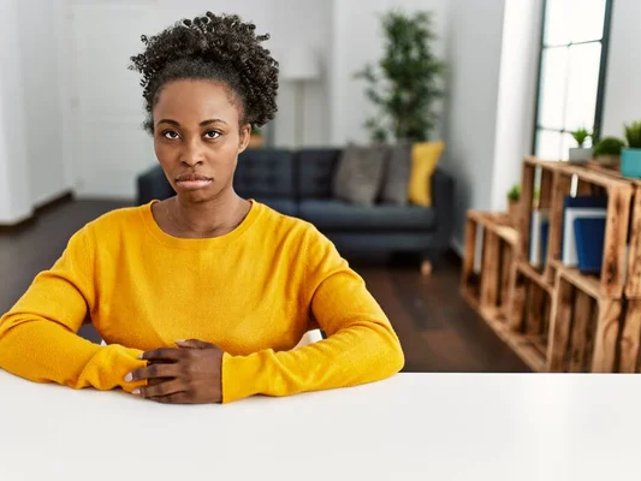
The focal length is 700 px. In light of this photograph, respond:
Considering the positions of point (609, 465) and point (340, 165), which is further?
point (340, 165)

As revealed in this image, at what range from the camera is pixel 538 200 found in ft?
10.7

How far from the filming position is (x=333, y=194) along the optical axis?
194 inches

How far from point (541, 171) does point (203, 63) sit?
2.30 meters

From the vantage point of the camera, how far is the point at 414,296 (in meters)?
4.16

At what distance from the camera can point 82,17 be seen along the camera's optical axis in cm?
705

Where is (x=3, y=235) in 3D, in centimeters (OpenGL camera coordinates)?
(-251, 4, -549)

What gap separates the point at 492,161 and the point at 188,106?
132 inches

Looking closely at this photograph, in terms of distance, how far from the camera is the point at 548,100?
3.95 metres

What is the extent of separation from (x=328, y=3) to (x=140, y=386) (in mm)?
6193

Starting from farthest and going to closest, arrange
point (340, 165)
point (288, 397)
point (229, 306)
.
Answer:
point (340, 165) → point (229, 306) → point (288, 397)

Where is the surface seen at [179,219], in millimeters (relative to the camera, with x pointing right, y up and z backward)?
(-263, 39, -1299)

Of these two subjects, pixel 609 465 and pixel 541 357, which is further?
pixel 541 357

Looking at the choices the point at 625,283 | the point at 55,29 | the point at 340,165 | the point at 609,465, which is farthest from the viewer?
the point at 55,29

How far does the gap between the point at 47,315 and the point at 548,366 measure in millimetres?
2271

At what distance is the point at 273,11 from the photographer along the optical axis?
6.94 meters

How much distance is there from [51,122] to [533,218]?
17.4 feet

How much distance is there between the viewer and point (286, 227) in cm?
132

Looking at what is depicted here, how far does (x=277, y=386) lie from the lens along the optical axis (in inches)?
40.6

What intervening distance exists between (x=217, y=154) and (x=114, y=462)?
0.54 meters

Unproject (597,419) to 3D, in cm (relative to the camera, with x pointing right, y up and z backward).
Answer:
(40, -26, -101)

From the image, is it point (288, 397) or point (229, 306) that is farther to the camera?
point (229, 306)

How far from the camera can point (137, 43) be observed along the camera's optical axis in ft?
23.0
